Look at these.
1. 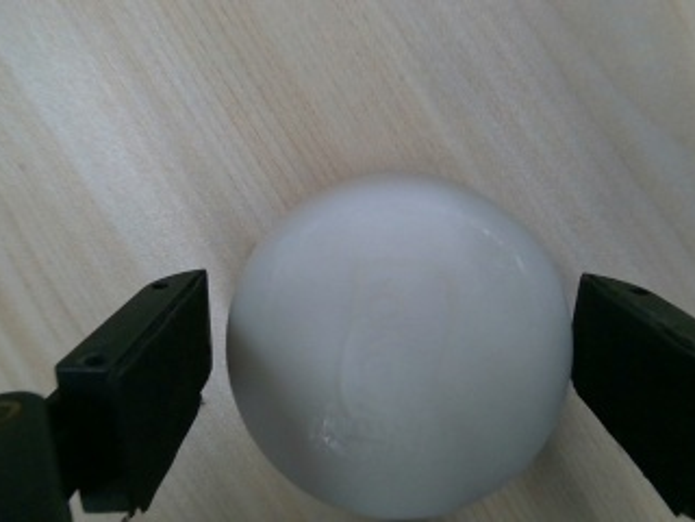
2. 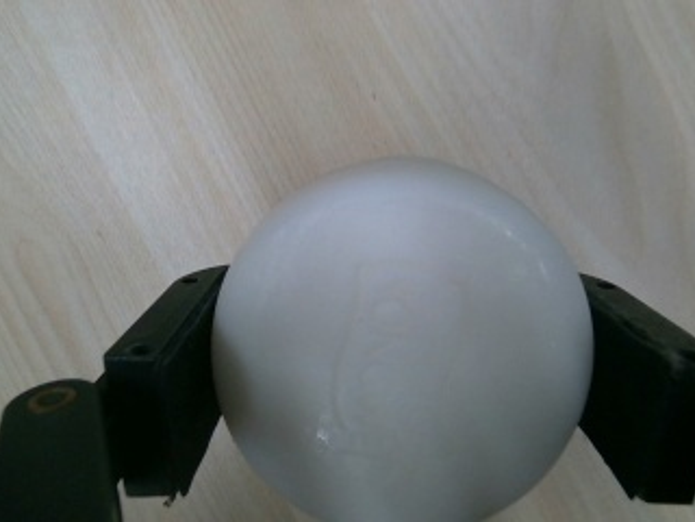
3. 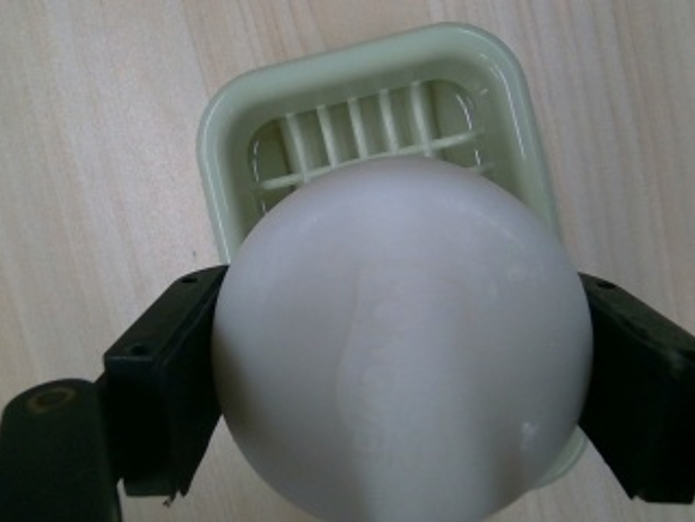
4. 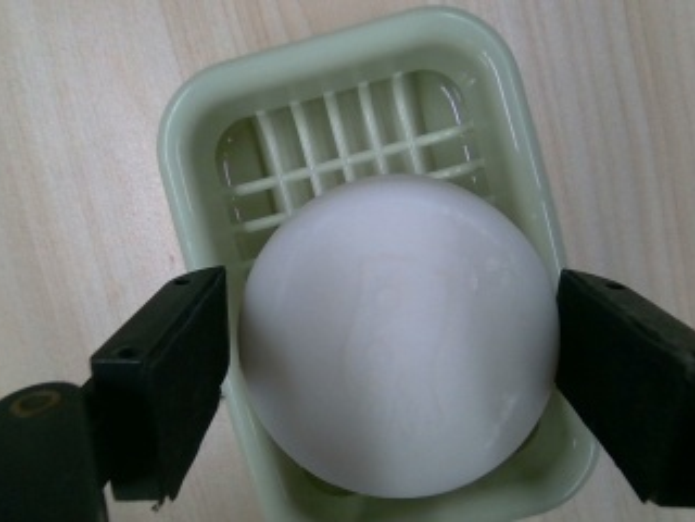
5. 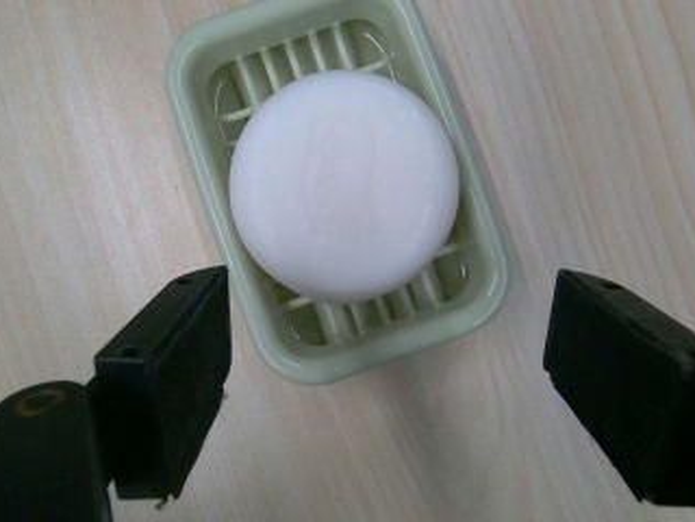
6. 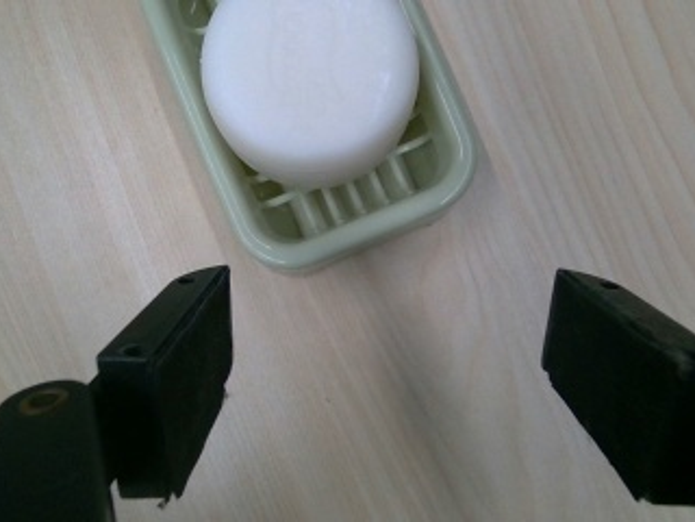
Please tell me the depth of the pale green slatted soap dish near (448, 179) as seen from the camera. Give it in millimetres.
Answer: ~153 mm
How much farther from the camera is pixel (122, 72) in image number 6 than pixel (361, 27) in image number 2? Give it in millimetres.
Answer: 46 mm
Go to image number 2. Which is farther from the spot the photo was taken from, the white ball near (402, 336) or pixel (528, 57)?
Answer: Pixel (528, 57)
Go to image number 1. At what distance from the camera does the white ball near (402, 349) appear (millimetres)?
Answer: ~86 mm
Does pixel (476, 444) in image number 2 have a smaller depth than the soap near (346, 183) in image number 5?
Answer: Yes
